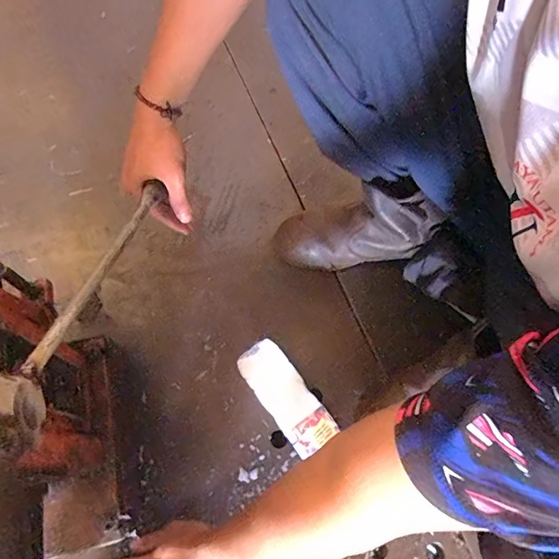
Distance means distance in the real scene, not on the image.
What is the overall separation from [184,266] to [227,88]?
0.35m

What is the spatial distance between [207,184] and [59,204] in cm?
25.1

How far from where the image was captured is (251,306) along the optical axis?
669mm

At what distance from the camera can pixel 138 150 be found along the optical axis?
475 mm

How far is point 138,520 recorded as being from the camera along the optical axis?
1.781 feet

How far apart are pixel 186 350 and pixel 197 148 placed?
372mm

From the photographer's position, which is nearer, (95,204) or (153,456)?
(153,456)

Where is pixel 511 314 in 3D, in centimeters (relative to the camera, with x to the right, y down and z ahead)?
(27.9, 4.2, 51.1)

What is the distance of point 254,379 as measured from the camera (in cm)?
60.1

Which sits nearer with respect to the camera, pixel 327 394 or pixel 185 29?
pixel 185 29

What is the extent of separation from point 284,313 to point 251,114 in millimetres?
396

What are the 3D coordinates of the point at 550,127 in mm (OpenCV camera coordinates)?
(139, -78, 217)

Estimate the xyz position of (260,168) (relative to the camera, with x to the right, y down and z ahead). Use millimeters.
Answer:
(-34, -204, 776)

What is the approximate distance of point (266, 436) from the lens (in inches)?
23.74

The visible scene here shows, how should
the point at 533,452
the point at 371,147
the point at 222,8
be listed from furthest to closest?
the point at 371,147, the point at 222,8, the point at 533,452

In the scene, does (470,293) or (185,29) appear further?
(470,293)

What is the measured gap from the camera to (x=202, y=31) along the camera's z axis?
416 mm

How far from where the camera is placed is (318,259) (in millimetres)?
667

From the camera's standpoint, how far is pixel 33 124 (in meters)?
0.79

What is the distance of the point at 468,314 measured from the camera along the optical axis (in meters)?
0.55

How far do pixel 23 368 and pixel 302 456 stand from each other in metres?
0.37

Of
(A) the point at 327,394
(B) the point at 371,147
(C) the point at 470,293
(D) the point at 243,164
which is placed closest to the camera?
(B) the point at 371,147

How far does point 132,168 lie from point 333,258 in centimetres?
32.6
